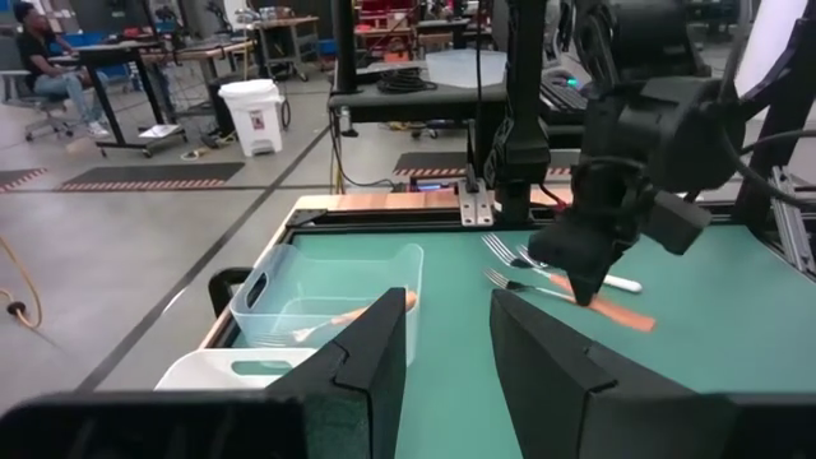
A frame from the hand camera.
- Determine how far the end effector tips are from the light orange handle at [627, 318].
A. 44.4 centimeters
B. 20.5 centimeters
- A. 44.4 centimeters
